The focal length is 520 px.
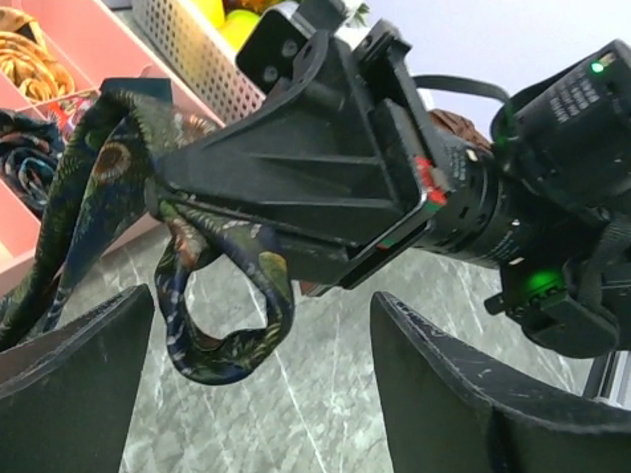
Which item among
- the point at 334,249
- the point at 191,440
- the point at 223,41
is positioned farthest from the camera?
the point at 223,41

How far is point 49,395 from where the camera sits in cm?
8.3

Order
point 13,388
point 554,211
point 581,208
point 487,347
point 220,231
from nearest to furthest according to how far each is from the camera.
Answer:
point 13,388
point 220,231
point 581,208
point 554,211
point 487,347

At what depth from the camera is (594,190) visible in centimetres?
22.6

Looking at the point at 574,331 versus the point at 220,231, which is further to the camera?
the point at 574,331

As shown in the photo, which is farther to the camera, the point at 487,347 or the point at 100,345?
the point at 487,347

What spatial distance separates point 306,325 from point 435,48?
1.571 feet

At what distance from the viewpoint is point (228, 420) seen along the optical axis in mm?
388

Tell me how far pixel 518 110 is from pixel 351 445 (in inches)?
11.97

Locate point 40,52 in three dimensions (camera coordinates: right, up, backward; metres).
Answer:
(-0.236, 0.158, -0.427)

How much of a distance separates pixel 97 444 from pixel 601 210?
0.228 metres

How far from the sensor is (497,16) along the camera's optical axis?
2.282 feet

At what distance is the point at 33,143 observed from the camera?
360mm

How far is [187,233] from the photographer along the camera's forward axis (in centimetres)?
14.1

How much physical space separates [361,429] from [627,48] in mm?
343

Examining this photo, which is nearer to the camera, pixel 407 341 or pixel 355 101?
pixel 407 341

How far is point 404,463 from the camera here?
110 mm

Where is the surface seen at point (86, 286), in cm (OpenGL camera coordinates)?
(-17.7, -3.9, -39.0)

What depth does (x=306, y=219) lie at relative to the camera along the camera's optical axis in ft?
0.553

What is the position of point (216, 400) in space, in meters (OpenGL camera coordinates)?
(-0.076, -0.126, -0.392)

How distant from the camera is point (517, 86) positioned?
0.714 m

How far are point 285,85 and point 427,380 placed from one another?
17.3 centimetres

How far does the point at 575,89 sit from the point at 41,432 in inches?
8.77
